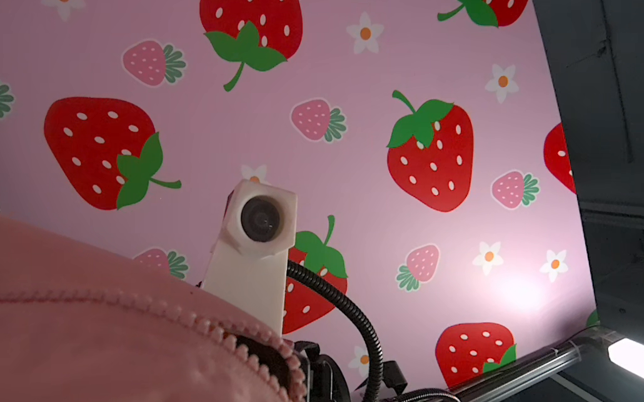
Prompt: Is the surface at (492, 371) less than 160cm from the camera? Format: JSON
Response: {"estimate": true}

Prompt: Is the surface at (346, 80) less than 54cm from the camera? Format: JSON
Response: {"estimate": false}

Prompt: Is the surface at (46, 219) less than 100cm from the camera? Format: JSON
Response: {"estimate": true}

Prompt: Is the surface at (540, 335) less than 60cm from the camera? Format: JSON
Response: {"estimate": false}

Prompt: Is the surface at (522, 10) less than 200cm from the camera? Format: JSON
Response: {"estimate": true}

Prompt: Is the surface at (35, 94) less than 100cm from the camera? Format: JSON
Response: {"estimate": true}

